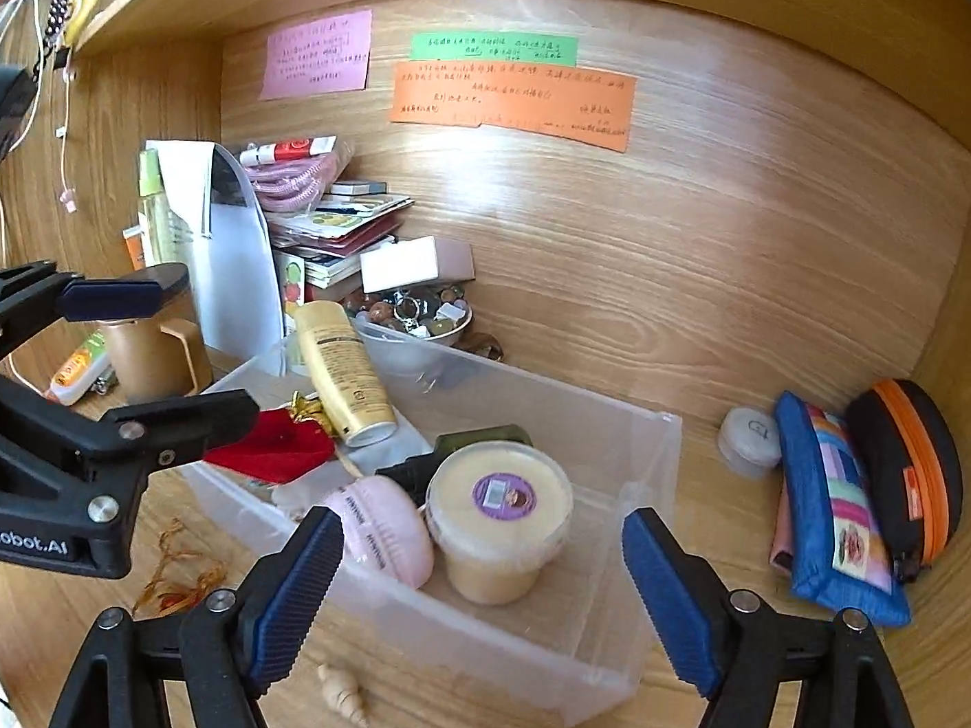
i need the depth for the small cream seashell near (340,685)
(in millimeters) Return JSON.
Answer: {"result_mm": 157}
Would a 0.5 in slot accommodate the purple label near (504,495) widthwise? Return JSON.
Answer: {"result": false}
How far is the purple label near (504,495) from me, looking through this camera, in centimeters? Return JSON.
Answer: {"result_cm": 19.1}
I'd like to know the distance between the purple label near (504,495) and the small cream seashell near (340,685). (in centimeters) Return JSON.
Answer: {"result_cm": 12.0}
